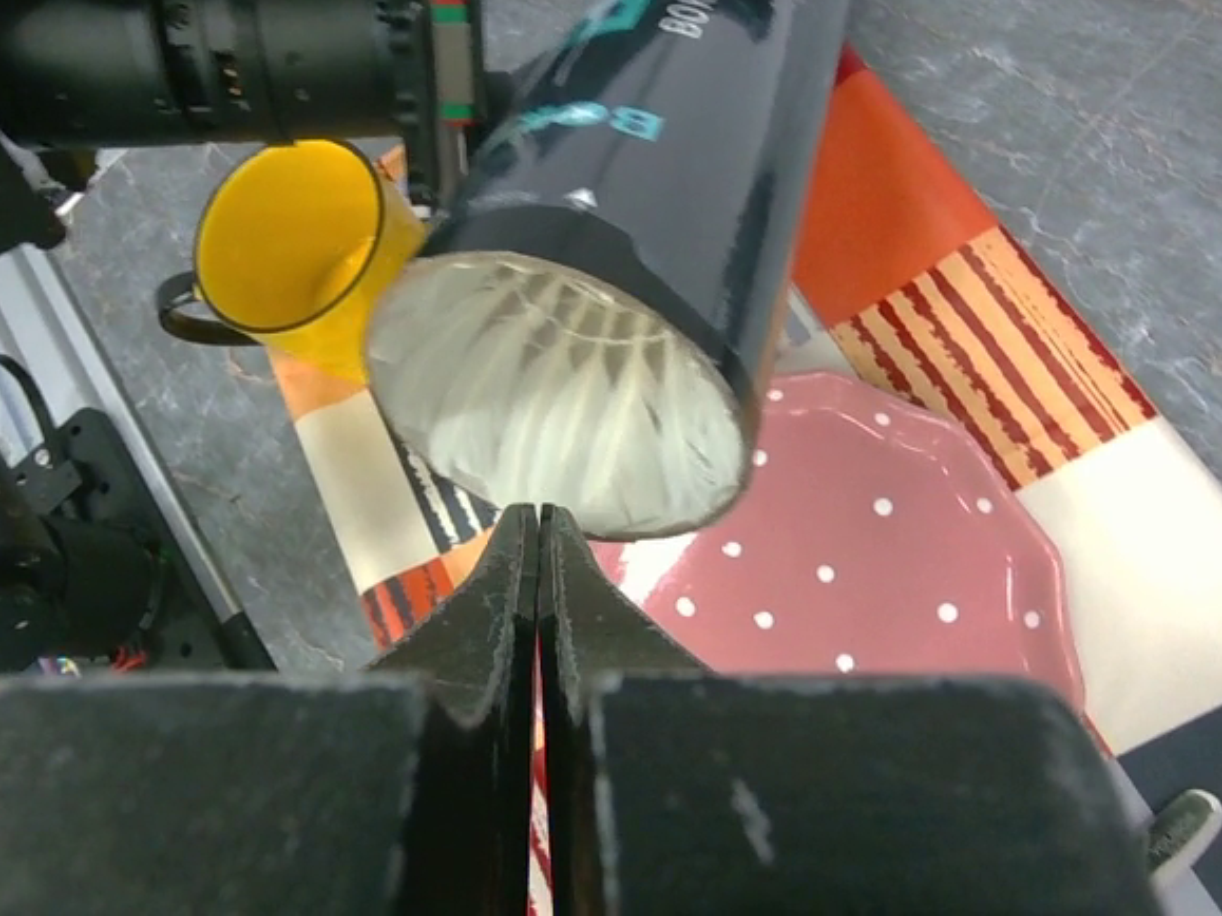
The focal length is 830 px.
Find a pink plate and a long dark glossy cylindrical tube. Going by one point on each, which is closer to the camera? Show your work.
Pink plate: at (876, 551), depth ≈ 31.3 cm
Long dark glossy cylindrical tube: at (646, 167), depth ≈ 13.9 cm
Comparison: 13.9 < 31.3
Closer to the camera: long dark glossy cylindrical tube
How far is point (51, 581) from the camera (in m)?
0.32
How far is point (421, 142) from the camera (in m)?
0.21
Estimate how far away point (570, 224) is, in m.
0.13
